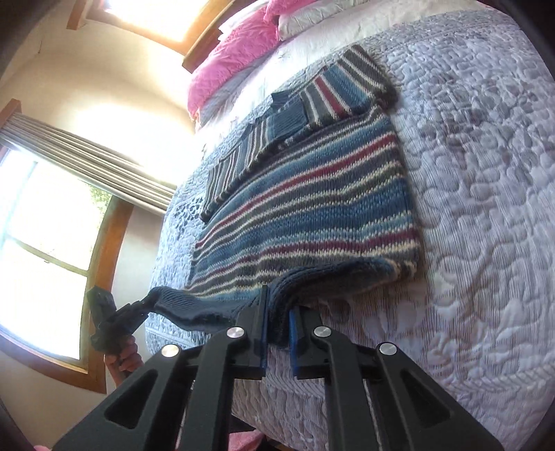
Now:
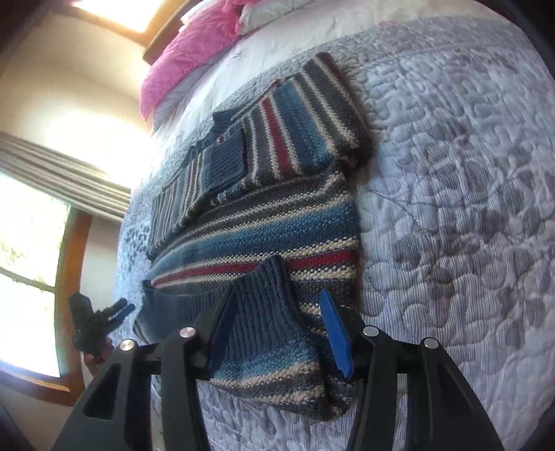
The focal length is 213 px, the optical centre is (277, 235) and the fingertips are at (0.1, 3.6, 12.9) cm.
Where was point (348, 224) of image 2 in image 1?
[388, 126]
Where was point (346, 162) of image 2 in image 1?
[380, 102]
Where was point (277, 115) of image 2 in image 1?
[328, 86]
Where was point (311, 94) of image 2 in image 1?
[351, 70]
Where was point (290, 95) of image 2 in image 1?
[336, 73]
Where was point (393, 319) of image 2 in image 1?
[430, 165]
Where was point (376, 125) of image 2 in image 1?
[396, 84]
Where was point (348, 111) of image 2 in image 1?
[378, 75]
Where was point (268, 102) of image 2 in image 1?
[320, 80]
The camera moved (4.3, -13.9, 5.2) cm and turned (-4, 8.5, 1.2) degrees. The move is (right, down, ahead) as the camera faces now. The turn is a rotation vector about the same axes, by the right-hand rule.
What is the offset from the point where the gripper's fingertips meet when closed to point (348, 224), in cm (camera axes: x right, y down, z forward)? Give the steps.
In image 1: (388, 126)
Lens distortion: too large to triangulate
Estimated depth ~ 15.9 cm
Right of the camera ~ 5.6 cm
Down from the camera ~ -0.9 cm
From the fingertips = (right, down, depth) - fingertips = (5.6, -0.9, 15.9) - (0.1, 3.6, 12.9) = (5.5, -4.5, 3.0) cm
Is that point where the fingertips would close? no
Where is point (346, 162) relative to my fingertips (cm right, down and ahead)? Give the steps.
In image 1: (380, 102)
Lens distortion: too large to triangulate
Estimated depth ~ 18.0 cm
Right of the camera ~ 6.4 cm
Down from the camera ~ -6.7 cm
From the fingertips = (right, down, depth) - fingertips = (6.4, -6.7, 18.0) - (0.1, 3.6, 12.9) = (6.3, -10.3, 5.1) cm
Is that point where the fingertips would close? no
